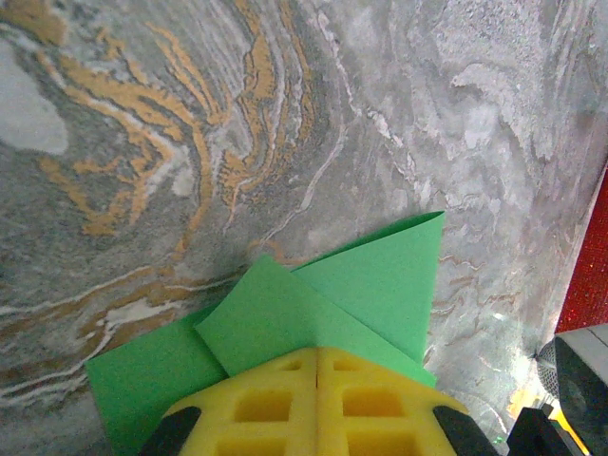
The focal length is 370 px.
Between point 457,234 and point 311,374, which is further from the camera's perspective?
point 457,234

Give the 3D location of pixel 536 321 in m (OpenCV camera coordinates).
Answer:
(0.168, 0.069, 0.273)

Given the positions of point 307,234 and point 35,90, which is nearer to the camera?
point 35,90

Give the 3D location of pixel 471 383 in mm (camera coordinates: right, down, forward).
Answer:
(87, 83, 198)

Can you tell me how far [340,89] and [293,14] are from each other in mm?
18

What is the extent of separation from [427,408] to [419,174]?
0.065 m

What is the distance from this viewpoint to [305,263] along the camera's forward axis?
0.274 feet

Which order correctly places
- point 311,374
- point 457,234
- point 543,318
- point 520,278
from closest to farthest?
point 311,374
point 457,234
point 520,278
point 543,318

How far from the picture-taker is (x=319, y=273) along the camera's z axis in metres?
0.087

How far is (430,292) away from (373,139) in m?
0.061

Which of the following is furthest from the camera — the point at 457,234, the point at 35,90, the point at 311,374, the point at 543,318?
the point at 543,318

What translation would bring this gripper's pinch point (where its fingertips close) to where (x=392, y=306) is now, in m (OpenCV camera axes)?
(0.024, -0.012, 0.018)

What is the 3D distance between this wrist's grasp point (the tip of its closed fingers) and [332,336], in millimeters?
9

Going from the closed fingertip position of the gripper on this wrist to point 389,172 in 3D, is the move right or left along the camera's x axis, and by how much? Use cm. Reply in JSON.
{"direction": "right", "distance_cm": 2.0}

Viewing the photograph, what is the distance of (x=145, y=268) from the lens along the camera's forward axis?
0.058 metres

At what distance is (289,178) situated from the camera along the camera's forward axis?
0.074 meters

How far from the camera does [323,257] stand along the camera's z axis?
0.286 feet

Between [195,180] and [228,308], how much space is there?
0.084ft

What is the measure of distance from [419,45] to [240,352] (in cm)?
8.4

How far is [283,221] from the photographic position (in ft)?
0.248

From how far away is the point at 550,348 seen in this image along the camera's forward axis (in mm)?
294

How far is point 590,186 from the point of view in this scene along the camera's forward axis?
280mm

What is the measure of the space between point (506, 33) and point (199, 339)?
0.434 feet

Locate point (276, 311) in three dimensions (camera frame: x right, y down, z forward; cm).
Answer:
(-0.7, 1.8, 8.0)

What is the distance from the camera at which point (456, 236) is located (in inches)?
5.35

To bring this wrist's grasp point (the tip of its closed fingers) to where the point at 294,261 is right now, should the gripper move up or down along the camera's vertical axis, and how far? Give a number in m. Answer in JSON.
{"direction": "up", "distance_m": 0.028}

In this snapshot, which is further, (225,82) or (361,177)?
(361,177)
